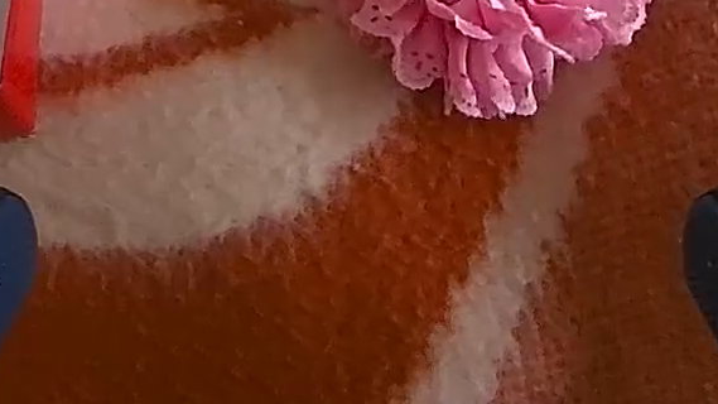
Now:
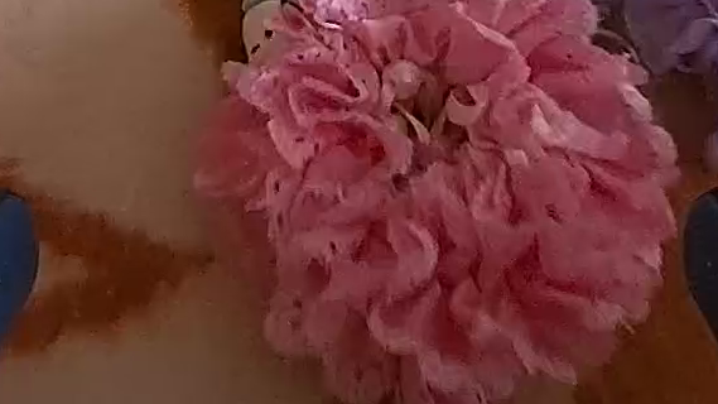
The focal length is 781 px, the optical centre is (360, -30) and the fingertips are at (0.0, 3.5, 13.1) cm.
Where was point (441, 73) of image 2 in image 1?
out of view
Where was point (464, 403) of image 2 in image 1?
[496, 89]
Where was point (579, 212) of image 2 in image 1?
out of view
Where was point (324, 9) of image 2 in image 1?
out of view
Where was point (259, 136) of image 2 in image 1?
out of view
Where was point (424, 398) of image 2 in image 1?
[465, 83]
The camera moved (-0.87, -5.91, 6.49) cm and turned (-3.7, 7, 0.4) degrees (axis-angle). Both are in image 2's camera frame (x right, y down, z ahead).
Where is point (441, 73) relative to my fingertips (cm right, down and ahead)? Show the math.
Same point in image 1: out of view, so can't triangulate
Depth ≈ 15.0 cm
Right of the camera = (x − centre x) × depth ÷ focal length = (441 − 360) × 15.0 ÷ 781 = 1.6 cm
Down from the camera = (y − centre y) × depth ÷ focal length = (73 − (-30)) × 15.0 ÷ 781 = 2.0 cm
Offset = (right, down, depth) − fingertips = (1.6, 2.0, 15.0) − (0.0, 3.5, 13.1) = (1.6, -1.5, 1.9) cm
Between the fingers? no
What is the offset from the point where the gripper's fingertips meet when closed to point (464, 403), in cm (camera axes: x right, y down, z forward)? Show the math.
Same point in image 1: (496, 89)
Lens distortion: too large to triangulate
Depth ≈ 11.7 cm
Right of the camera ≈ 1.8 cm
Down from the camera ≈ 7.4 cm
Offset = (right, down, depth) − fingertips = (1.8, 7.4, 11.7) − (0.0, 3.5, 13.1) = (1.8, 3.9, -1.4) cm
Between the fingers? no
